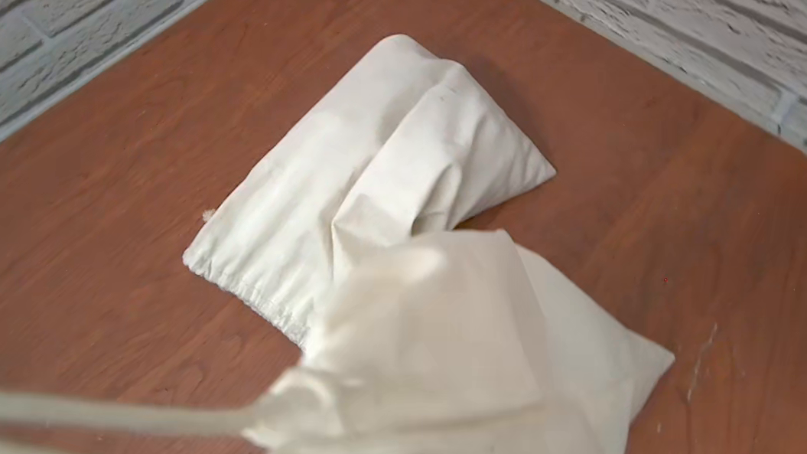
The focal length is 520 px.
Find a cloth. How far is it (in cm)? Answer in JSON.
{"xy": [407, 153], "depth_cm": 35.7}
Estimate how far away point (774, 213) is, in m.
0.391
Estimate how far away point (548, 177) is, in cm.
42.9
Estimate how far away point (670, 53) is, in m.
0.481
